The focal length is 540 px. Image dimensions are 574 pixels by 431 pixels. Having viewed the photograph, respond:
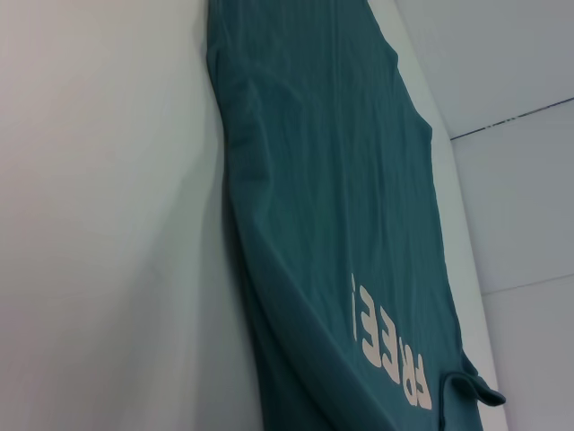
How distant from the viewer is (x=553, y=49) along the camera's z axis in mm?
1015

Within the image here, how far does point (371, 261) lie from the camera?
0.427 metres

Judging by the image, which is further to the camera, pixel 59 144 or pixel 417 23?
pixel 417 23

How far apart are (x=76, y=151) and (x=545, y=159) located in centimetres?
106.3

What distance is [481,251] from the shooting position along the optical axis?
1.038 meters

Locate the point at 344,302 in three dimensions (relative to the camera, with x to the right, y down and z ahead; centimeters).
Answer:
(4.0, 5.3, 34.8)

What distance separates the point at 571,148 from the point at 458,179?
211 mm

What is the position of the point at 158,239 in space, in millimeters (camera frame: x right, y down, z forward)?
(-45, 7, 202)

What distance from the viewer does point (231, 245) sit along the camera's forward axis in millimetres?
248

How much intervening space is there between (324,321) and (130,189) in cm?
15.4

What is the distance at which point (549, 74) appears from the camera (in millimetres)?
1057

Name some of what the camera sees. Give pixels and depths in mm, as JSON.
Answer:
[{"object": "shirt", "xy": [332, 179], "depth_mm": 394}]

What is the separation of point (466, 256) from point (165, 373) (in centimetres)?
85.0

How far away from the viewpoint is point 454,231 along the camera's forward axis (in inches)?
35.20

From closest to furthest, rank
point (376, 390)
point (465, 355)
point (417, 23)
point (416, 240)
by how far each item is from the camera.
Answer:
point (376, 390) → point (416, 240) → point (465, 355) → point (417, 23)

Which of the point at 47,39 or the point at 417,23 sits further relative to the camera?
the point at 417,23

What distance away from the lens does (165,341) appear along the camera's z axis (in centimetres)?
19.1

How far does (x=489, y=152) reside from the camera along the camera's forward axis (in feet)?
3.732
